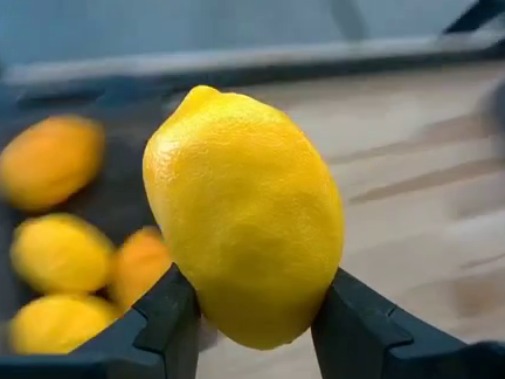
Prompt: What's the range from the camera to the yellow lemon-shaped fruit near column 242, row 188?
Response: 8.1 centimetres from the camera.

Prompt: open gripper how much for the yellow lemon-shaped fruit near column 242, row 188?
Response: I'd put it at 4.1 centimetres.

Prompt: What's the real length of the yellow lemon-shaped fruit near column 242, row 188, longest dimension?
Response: Somewhere around 6.2 centimetres.

